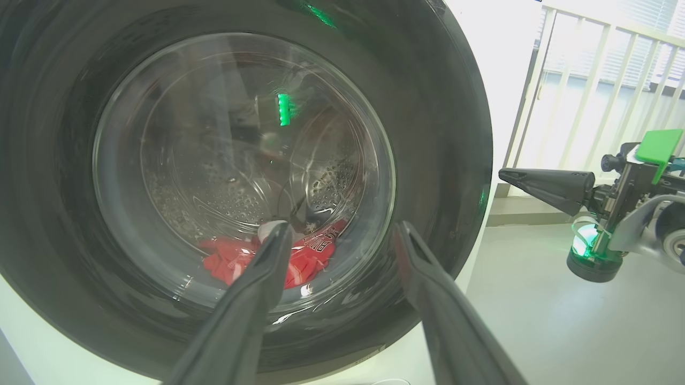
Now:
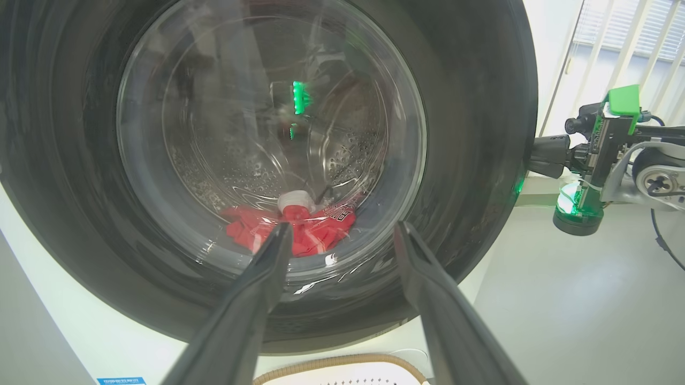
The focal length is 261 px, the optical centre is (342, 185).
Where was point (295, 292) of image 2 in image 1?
[274, 322]
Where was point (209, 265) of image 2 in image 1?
[187, 301]
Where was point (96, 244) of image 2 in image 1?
[70, 284]
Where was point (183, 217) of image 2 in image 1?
[160, 253]
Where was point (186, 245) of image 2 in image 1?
[162, 282]
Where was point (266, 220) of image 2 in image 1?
[245, 251]
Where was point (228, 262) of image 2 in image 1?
[205, 298]
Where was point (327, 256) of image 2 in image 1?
[303, 287]
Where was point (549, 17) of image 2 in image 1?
[507, 65]
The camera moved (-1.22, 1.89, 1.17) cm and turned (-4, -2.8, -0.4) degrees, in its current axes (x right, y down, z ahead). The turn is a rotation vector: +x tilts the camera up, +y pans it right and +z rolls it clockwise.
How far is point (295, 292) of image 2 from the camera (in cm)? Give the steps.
In image 1: (274, 322)
Lens distortion: small
Without the rotation = (274, 322) rotated by (4, 2.8, 0.4) degrees = (289, 298)
Parallax in x = 289 − 295 = -6 px, too small to triangulate
Estimated depth ≈ 31.6 cm
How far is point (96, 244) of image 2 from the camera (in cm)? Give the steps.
In image 1: (70, 284)
Lens distortion: too large to triangulate
Estimated depth ≈ 23.7 cm
